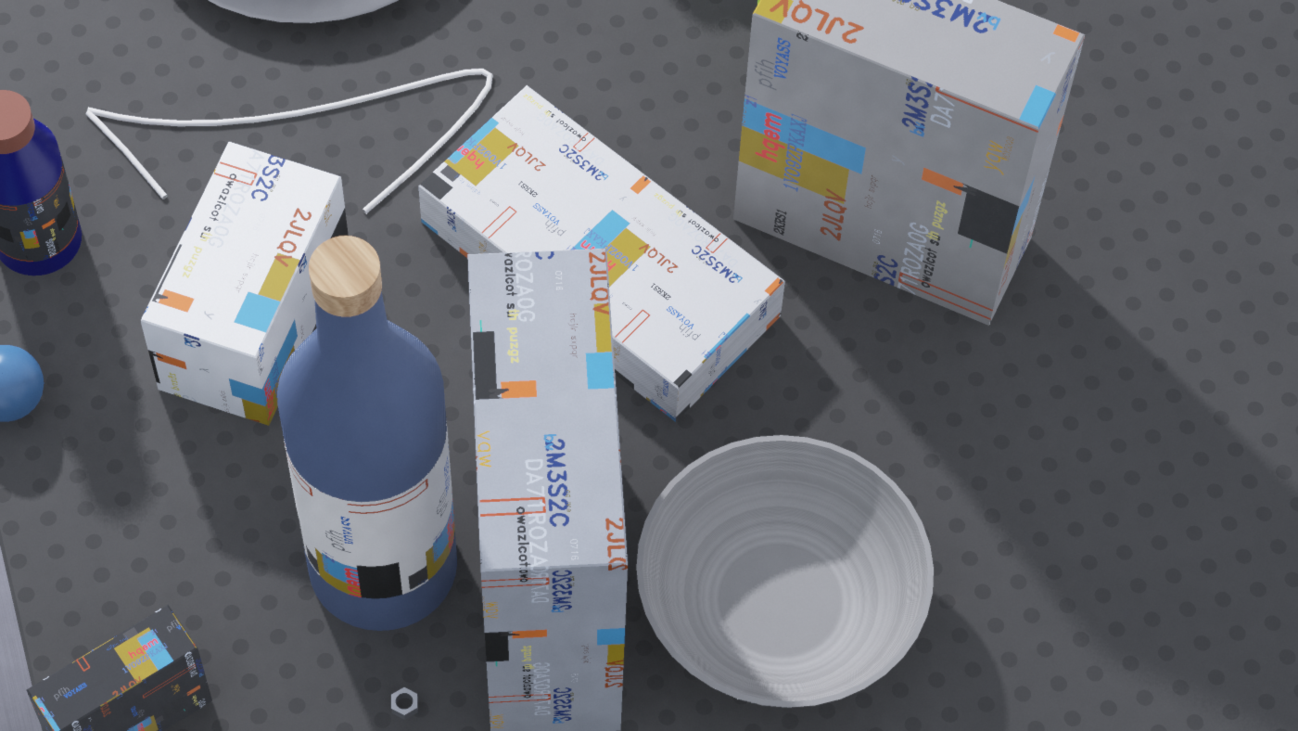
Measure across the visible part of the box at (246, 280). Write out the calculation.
Physical span ≈ 13.5 cm
Edges: (192, 400), (300, 164)
Span in the image = √((300 − 192)² + (400 − 164)²) = 260 px
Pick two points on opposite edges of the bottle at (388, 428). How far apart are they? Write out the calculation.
Physical span ≈ 7.4 cm
Edges: (286, 447), (446, 418)
Span in the image = √((446 − 286)² + (447 − 418)²) = 163 px
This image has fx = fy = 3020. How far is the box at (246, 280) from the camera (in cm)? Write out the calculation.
Depth = focal length × physical span ÷ span in the image = 3020 × 13.5 ÷ 260 = 156.8 cm
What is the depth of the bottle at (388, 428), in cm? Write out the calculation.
Depth = focal length × physical span ÷ span in the image = 3020 × 7.4 ÷ 163 = 137.1 cm
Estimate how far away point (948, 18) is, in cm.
147.0
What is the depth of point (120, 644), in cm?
144.1
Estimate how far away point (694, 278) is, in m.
1.578
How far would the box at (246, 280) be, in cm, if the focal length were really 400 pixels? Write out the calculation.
Depth = focal length × physical span ÷ span in the image = 400 × 13.5 ÷ 260 = 20.8 cm
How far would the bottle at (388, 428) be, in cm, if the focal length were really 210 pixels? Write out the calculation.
Depth = focal length × physical span ÷ span in the image = 210 × 7.4 ÷ 163 = 9.5 cm
